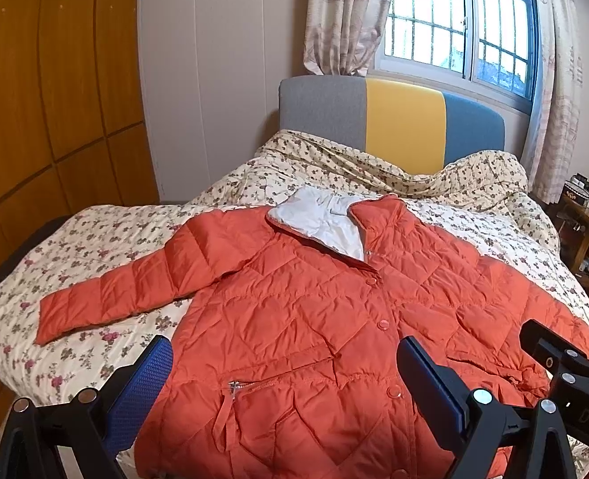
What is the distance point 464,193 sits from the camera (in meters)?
1.10

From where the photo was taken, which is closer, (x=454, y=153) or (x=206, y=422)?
(x=206, y=422)

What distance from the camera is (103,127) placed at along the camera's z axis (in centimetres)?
113.2

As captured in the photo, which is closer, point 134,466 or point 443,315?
point 134,466

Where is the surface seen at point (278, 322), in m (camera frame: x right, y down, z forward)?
(-0.021, 0.104, 0.333)

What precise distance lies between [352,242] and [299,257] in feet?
0.41

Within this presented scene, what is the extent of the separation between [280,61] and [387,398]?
5.025 feet

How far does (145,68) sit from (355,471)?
2.02 m

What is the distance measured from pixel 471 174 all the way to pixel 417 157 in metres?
0.29

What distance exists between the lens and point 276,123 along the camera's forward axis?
1466mm

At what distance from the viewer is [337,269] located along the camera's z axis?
1.433ft

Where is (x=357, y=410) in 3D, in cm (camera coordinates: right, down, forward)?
(6.6, 17.1, 23.2)

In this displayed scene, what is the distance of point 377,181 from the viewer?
1117 millimetres

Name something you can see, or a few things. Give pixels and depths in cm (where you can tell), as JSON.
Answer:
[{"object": "orange quilted jacket", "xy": [312, 330], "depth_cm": 32.3}, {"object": "wooden wardrobe", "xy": [18, 120]}]

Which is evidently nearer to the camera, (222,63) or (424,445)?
(424,445)

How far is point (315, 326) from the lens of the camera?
1.073ft

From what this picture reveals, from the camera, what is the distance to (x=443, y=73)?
46.48 inches

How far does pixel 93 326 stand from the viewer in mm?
343
